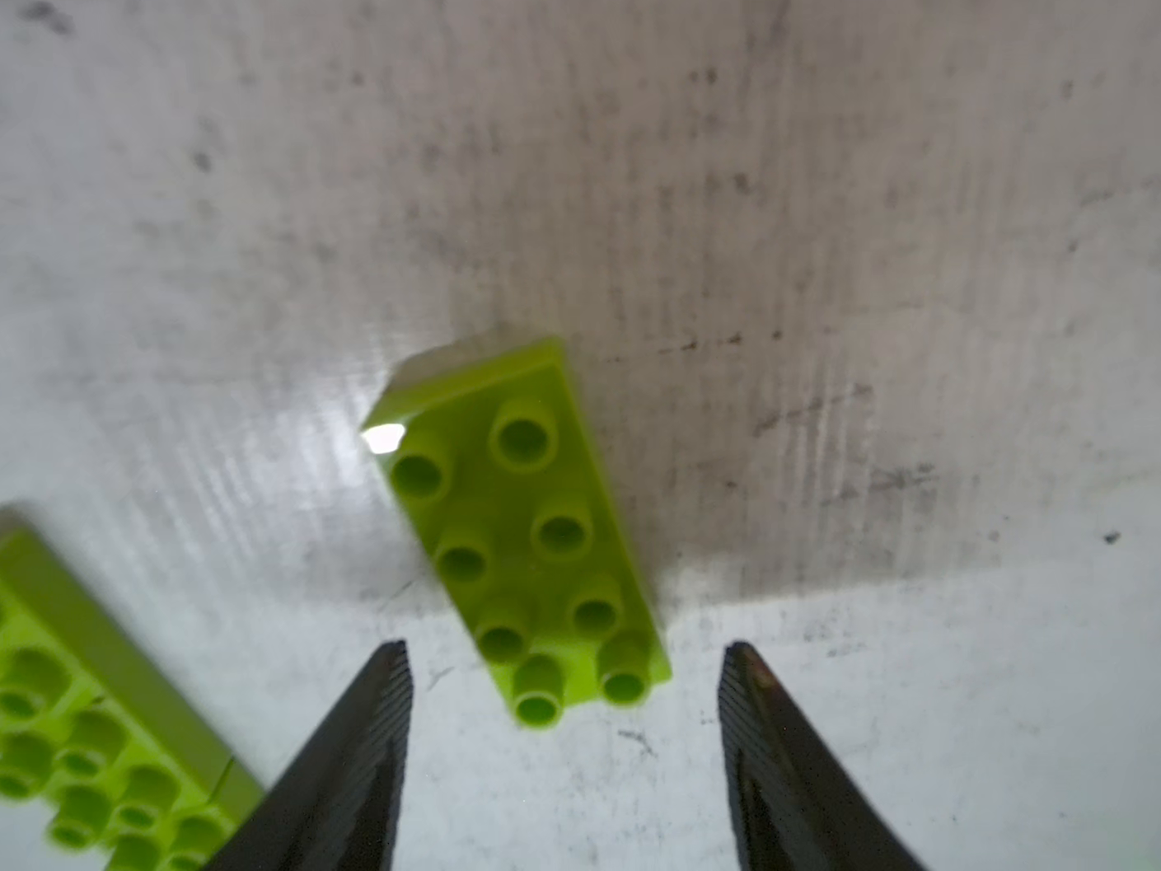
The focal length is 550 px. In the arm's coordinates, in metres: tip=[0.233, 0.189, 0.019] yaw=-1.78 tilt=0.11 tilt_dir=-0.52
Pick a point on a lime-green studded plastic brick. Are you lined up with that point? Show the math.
Lime-green studded plastic brick: at (479, 443)
Where the gripper would land: (570, 678)
Offset right in the picture: about -0.014 m
Offset up in the picture: about 0.042 m
Picture right, in the arm's axes = (cos(yaw), sin(yaw)) = (cos(-1.78), sin(-1.78)) = (-0.208, -0.978)
Picture up, in the arm's axes = (-sin(yaw), cos(yaw)) = (0.978, -0.208)
Move = offset right * picture right + offset up * picture up = -0.014 * (-0.208, -0.978) + 0.042 * (0.978, -0.208) = (0.044, 0.005) m
New position = tip + move = (0.233, 0.189) + (0.044, 0.005) = (0.277, 0.194) m
Length of the move = sqrt(0.044^2 + 0.005^2) = 0.044 m
Lined up (within 0.02 m)? 0.044 >= 0.02, so no
